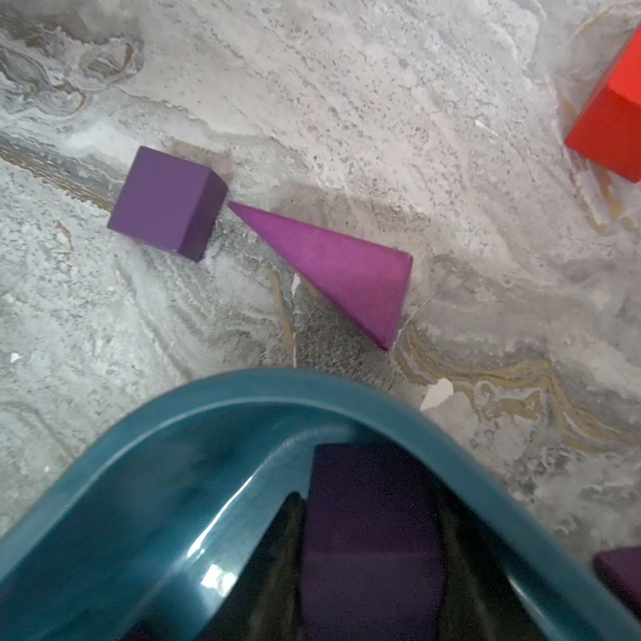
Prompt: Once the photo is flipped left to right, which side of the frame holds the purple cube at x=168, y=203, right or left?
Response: right

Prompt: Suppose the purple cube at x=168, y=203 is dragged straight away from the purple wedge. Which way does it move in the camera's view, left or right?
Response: left

